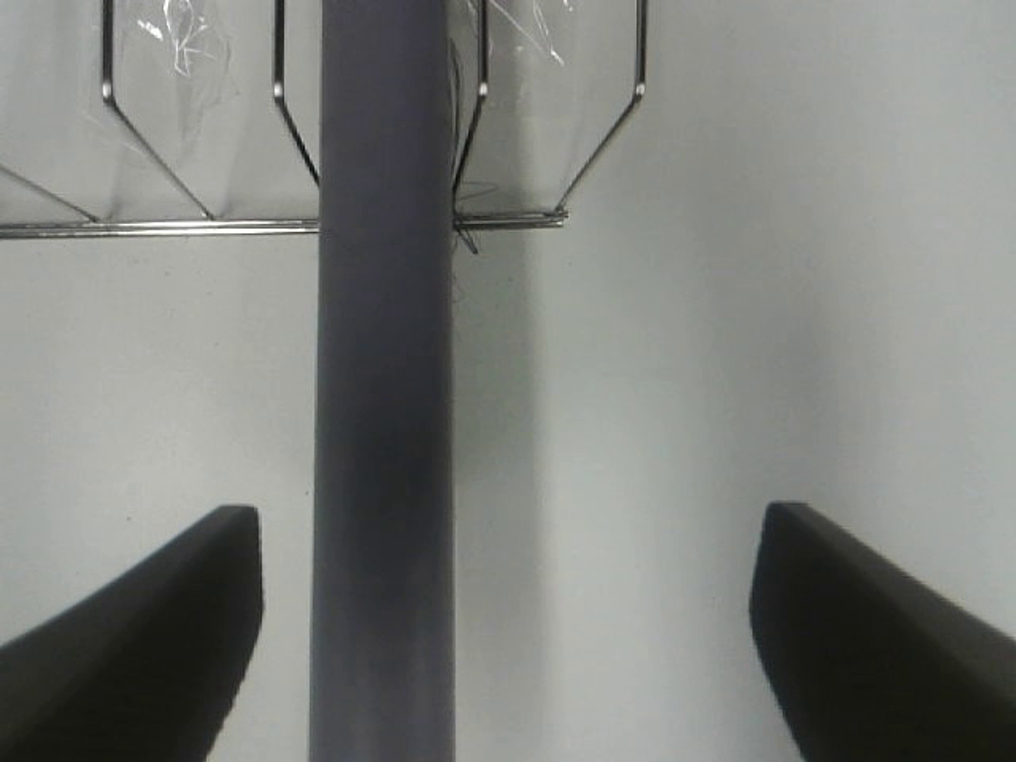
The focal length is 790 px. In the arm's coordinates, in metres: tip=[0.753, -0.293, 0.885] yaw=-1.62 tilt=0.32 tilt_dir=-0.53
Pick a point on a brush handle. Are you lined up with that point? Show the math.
Brush handle: at (383, 415)
Where the gripper would land: (431, 411)
Error right in the picture ≈ -0.018 m
Error up in the picture ≈ 0.017 m
Picture right, in the arm's axes = (cos(yaw), sin(yaw)) = (cos(-1.62), sin(-1.62)) = (-0.049, -0.999)
Picture up, in the arm's axes = (-sin(yaw), cos(yaw)) = (0.999, -0.049)
Move = error right · picture right + error up · picture up = -0.018 · (-0.049, -0.999) + 0.017 · (0.999, -0.049) = (0.018, 0.017) m
New position = tip + move = (0.753, -0.293) + (0.018, 0.017) = (0.771, -0.276) m
Length of the move = √(0.018² + 0.017²) = 0.025 m
Lined up (within 0.02 m)? 0.025 ≥ 0.02, so no
